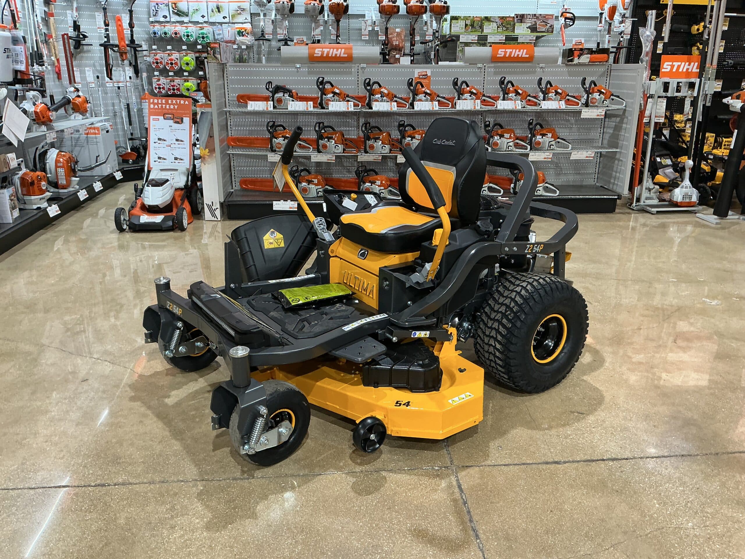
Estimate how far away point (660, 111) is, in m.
6.040
